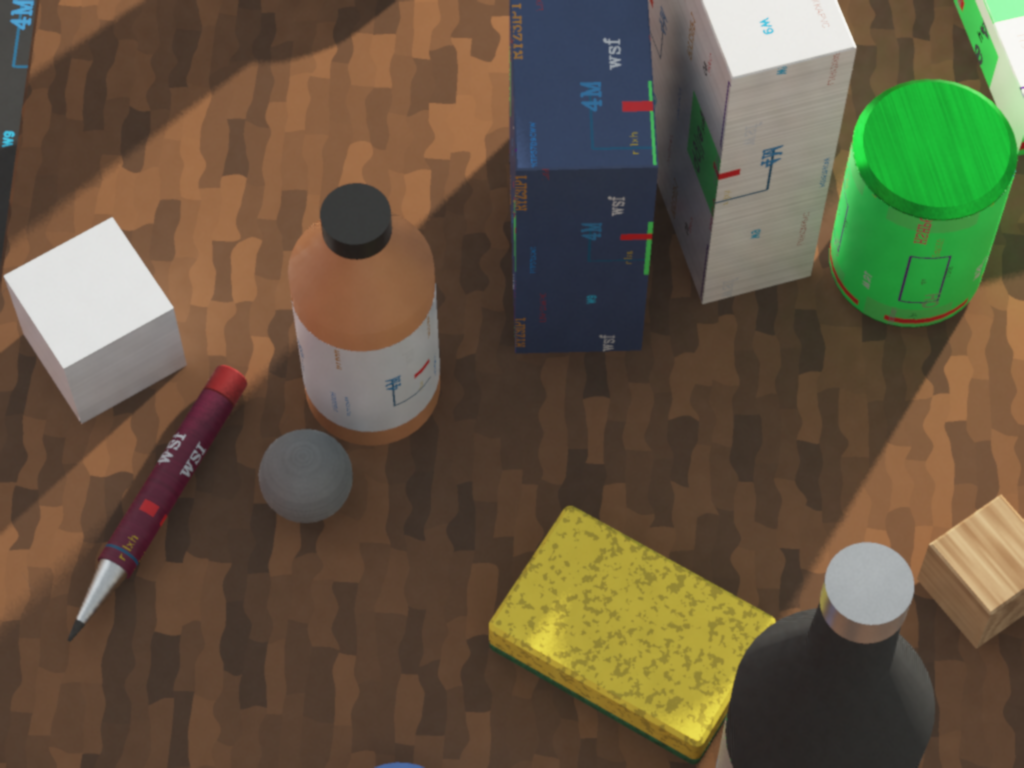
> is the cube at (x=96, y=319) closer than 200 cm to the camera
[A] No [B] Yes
B
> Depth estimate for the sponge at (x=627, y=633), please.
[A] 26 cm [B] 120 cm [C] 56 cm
B
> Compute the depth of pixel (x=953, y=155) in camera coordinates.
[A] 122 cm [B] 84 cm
A
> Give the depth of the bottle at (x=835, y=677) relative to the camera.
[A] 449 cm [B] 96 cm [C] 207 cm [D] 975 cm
B
